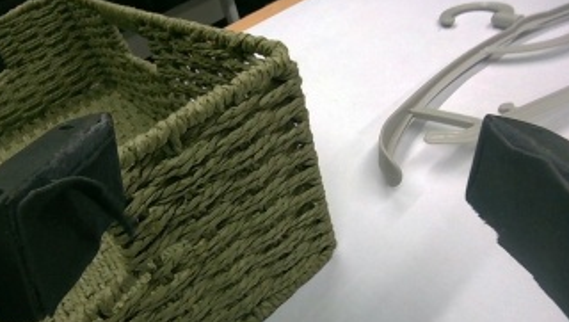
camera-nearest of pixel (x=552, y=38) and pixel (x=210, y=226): pixel (x=210, y=226)
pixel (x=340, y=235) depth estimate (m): 0.22
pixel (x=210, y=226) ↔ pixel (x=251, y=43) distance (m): 0.08
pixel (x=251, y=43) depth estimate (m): 0.15
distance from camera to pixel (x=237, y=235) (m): 0.16
